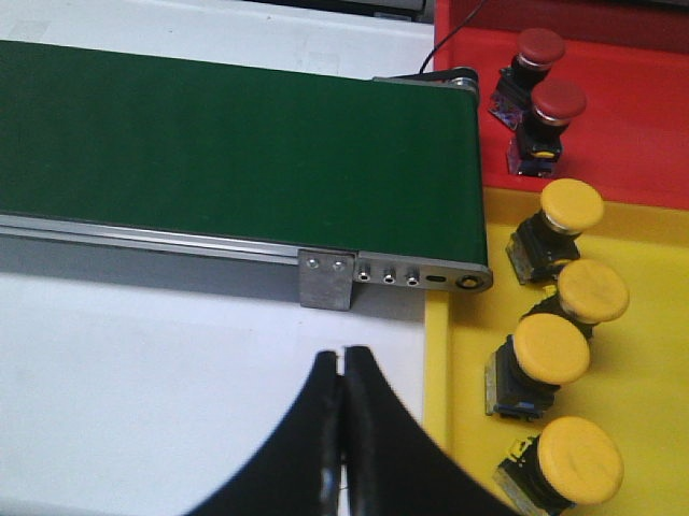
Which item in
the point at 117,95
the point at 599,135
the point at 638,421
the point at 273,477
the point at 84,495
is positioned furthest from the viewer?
the point at 599,135

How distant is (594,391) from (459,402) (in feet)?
0.290

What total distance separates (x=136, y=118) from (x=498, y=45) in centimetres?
36.5

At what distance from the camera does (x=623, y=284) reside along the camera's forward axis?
0.969ft

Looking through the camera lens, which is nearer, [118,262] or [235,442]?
[235,442]

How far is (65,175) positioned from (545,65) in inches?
13.70

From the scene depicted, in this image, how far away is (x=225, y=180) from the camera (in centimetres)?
32.8

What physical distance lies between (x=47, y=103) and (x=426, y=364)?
29.7 cm

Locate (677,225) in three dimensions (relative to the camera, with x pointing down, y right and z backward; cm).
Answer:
(-1.5, 24.7, -39.2)

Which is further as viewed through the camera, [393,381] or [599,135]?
[599,135]

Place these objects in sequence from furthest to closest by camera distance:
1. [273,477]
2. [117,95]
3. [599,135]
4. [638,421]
[599,135] → [117,95] → [638,421] → [273,477]

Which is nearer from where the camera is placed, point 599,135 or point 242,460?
point 242,460

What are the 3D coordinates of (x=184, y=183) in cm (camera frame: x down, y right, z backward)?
(-3.8, -9.5, -32.4)

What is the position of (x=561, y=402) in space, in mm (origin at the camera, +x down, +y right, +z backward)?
(98, 137, -333)

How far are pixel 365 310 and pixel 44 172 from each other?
0.716ft

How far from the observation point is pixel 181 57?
1.636ft

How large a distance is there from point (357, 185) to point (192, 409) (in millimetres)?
169

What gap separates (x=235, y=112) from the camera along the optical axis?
0.360 metres

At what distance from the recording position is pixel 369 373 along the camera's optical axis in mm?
99

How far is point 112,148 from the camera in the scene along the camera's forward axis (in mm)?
336

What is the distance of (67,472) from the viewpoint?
0.973 ft

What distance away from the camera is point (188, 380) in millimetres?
330

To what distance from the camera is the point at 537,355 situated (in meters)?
0.268
